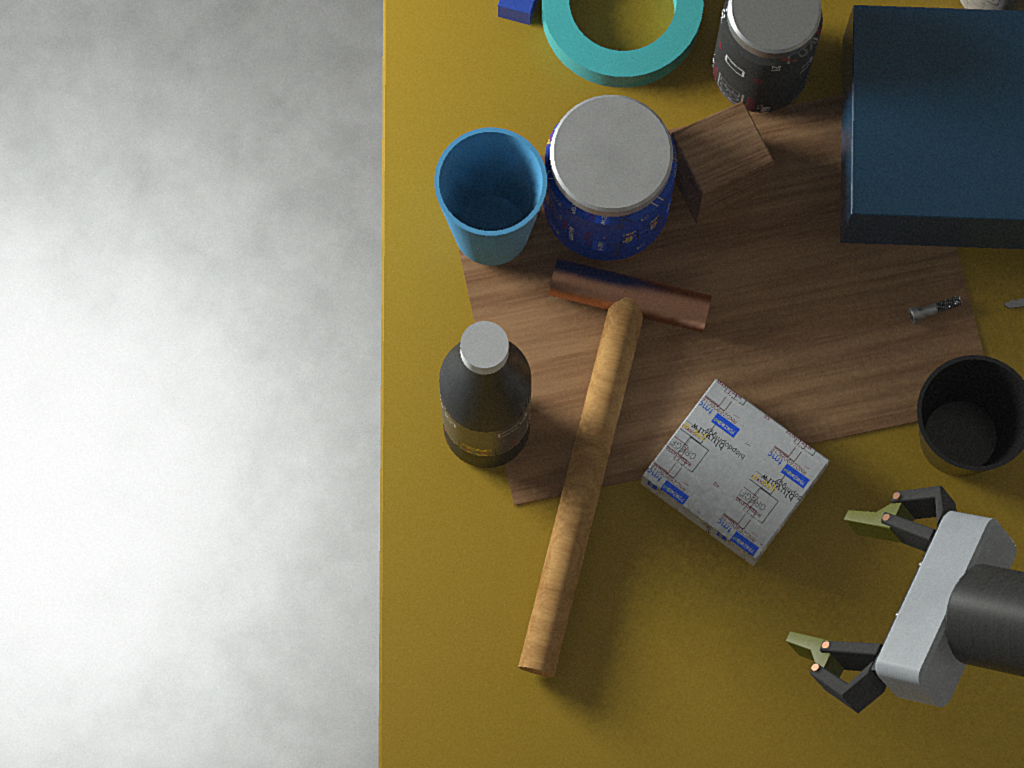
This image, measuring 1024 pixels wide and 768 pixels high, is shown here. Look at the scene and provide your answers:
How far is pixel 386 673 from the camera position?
210.1 cm

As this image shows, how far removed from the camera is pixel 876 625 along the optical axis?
211.0cm

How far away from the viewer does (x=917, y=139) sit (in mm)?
2112

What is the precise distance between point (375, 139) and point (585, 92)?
3.051 feet

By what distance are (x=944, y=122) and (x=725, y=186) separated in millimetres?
156

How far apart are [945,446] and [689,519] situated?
0.603ft

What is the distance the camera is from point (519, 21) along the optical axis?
2.207 meters

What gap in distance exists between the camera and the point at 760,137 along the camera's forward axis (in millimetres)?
2112

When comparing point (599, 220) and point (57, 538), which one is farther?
point (57, 538)

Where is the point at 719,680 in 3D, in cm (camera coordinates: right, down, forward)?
(14.1, 20.1, 210.1)

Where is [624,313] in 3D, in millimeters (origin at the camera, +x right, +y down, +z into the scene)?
(77, -49, 2132)

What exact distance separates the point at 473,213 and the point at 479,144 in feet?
0.310

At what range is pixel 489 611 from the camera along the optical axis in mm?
2111

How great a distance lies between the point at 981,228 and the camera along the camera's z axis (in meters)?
2.122

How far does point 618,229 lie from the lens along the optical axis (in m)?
2.085

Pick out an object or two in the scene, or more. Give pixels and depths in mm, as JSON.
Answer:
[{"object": "jar", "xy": [609, 177], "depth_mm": 2060}, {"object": "hammer", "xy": [595, 433], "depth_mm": 2112}]

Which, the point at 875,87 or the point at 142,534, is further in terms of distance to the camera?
the point at 142,534
